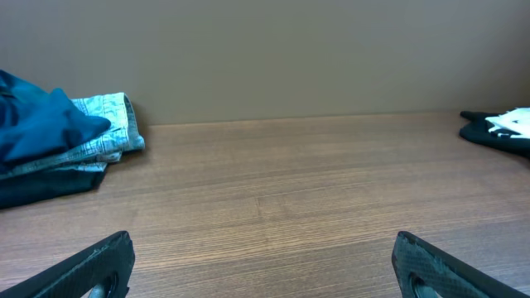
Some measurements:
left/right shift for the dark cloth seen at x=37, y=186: 0.308 meters left
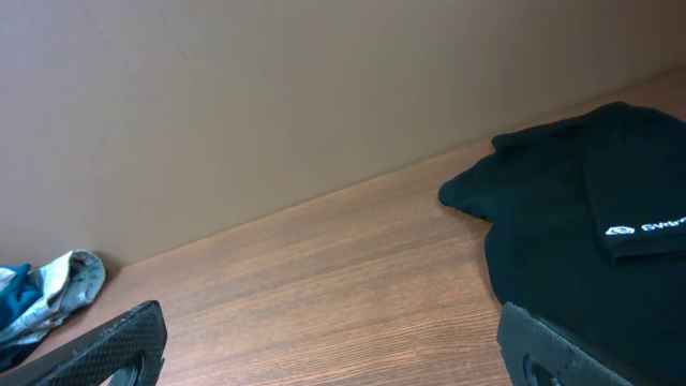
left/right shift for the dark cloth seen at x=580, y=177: 0.265 meters right
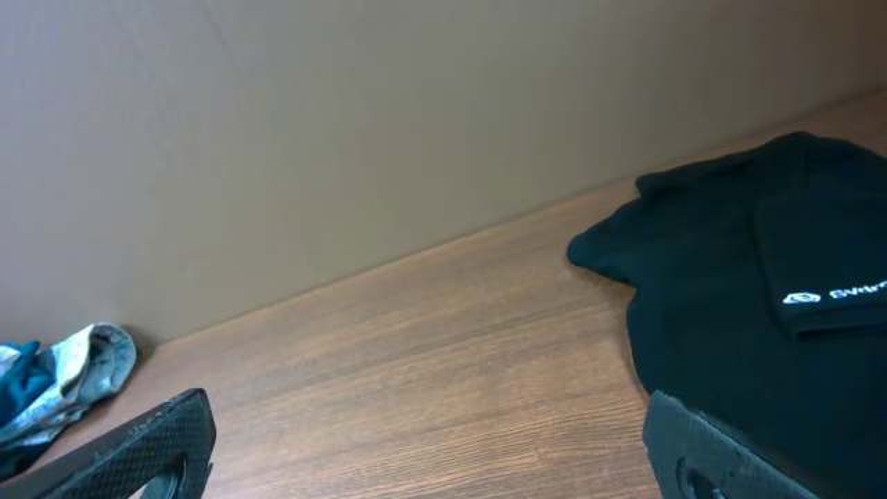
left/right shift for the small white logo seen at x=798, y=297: 0.244 meters right
